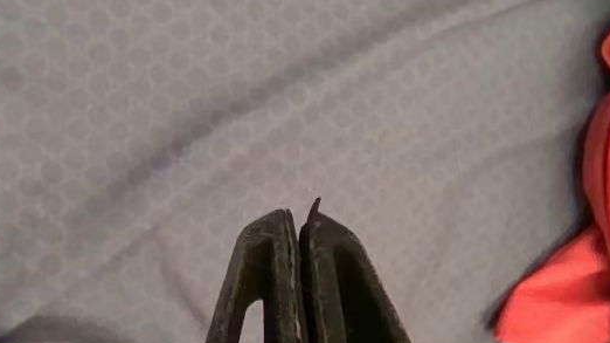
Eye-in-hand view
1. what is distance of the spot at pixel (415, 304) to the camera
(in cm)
32.1 centimeters
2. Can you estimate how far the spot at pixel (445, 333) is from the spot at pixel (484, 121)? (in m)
0.098 meters
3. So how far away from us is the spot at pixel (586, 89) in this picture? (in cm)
33.8 centimeters
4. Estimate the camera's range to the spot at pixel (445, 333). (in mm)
343 millimeters
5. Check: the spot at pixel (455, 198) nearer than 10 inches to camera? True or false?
False
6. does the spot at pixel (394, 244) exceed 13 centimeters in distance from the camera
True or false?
True
